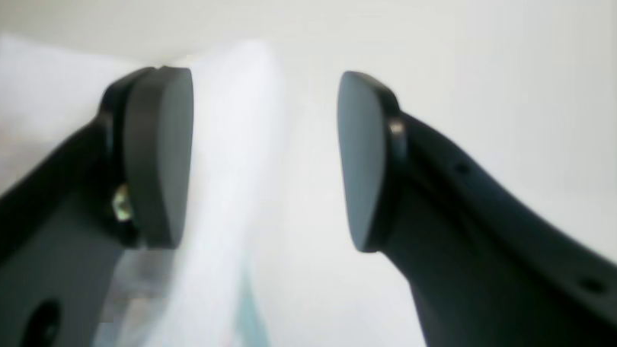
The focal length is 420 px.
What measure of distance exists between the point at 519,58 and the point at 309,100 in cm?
17.7

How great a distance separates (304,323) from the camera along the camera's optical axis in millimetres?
265

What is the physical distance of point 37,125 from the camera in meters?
0.258

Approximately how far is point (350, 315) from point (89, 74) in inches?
9.34

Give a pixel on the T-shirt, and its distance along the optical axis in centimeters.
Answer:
(1, 96), 25.8 centimeters

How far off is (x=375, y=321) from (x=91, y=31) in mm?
279

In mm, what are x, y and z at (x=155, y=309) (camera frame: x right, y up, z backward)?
(-88, -77, -237)

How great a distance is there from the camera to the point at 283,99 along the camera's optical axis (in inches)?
11.71

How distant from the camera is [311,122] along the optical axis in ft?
0.974

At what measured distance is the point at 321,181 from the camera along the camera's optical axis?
0.288m

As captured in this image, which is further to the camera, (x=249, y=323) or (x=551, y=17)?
(x=551, y=17)

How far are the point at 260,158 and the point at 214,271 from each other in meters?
0.079

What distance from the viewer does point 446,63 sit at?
0.332 meters

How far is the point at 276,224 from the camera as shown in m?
0.275

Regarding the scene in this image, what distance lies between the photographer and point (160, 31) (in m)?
0.292

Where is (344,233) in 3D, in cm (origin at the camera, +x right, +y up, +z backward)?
(2.2, -3.9, -28.4)
